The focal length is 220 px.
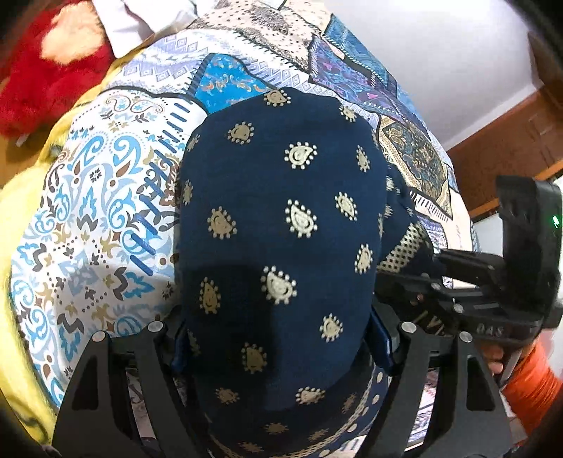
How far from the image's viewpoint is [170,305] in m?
0.088

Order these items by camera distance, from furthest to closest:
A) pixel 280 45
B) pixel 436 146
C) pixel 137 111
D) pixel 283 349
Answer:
pixel 436 146, pixel 280 45, pixel 137 111, pixel 283 349

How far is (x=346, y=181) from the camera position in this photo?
81 millimetres

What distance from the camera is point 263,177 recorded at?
0.239 ft

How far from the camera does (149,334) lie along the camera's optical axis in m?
0.063

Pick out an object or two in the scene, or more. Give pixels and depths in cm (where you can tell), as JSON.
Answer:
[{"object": "blue-and-white patchwork paisley cover", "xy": [105, 197], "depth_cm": 8.3}, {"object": "plain white wall", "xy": [439, 52]}]

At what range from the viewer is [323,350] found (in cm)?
6.7

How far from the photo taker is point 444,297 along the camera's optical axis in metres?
0.102

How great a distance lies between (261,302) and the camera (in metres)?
0.064

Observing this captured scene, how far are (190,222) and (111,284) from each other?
5.5cm

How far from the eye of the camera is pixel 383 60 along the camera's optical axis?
3.477 feet

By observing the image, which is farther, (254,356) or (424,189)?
(424,189)

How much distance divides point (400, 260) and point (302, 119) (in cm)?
12.7

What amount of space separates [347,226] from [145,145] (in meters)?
0.116

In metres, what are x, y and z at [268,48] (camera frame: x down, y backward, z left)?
(-0.287, -0.260, 0.022)

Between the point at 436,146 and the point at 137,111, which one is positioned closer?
the point at 137,111

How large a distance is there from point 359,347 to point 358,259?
0.039m

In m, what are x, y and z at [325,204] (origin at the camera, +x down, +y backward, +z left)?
(-0.008, -0.075, -0.015)
